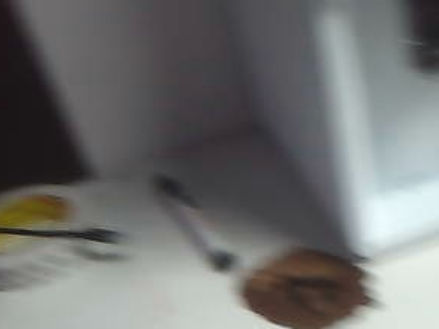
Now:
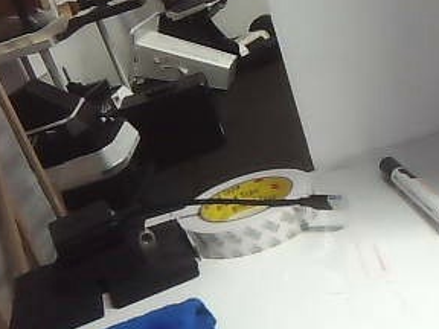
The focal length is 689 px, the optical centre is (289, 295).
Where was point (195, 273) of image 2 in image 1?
out of view
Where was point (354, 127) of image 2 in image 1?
[128, 136]
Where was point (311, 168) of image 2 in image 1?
[88, 174]
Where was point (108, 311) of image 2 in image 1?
out of view
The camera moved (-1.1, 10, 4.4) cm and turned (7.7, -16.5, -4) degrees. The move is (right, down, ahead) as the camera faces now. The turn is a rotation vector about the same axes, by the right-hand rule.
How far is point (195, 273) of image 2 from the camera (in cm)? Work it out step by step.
In image 1: out of view, so can't triangulate
Depth by eye: about 57.4 cm
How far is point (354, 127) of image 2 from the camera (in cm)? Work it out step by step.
In image 1: (128, 136)
Lens distortion: small
Without the rotation = (128, 136) rotated by (-7.7, 16.5, 4) degrees = (338, 231)
Shift in y = 231 - 127 = 104 px
Pixels from centre = 231 - 295 = -64 px
Depth = (focal length * move down - pixels from centre * move ahead) / shift = (689 * 10 - (-64) * 4.4) / 104 = (6890 - (-281.6)) / 104 = 7171.6 / 104 = 69.0 cm
